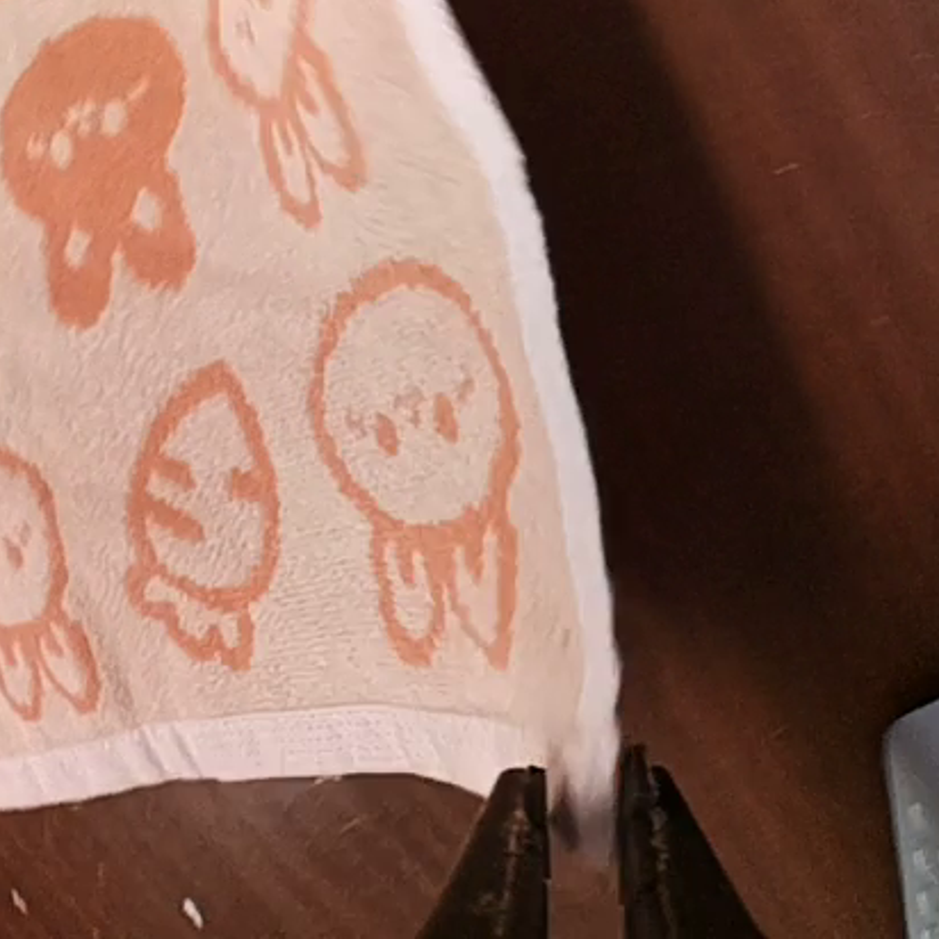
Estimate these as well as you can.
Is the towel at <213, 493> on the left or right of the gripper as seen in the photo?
left

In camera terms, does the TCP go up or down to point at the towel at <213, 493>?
up

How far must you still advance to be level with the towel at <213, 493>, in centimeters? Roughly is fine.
6 cm

